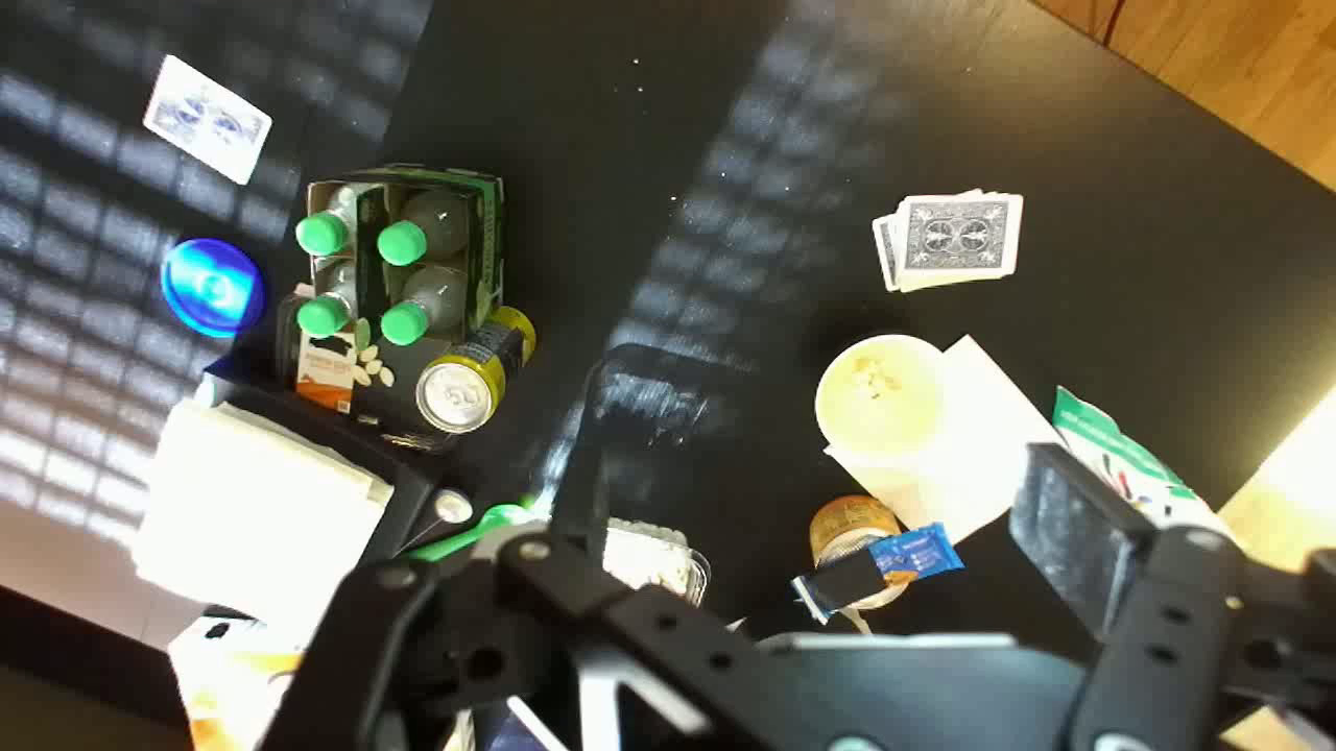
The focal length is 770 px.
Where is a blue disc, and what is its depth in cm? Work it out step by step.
Position in the image: (212, 287)
Edge pixels: (161, 288), (264, 288)
Span in the image = 264 - 161 = 103 px
Physical span: about 9.3 cm
Distance = focal length * physical span / span in the image = 770 * 9.3 / 103 = 69.5 cm
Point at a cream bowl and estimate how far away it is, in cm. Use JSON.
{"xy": [880, 390], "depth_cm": 67.1}
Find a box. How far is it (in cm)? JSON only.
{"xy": [491, 235], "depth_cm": 60.9}
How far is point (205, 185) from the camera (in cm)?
65.3
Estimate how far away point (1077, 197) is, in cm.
61.3
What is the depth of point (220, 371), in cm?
68.7
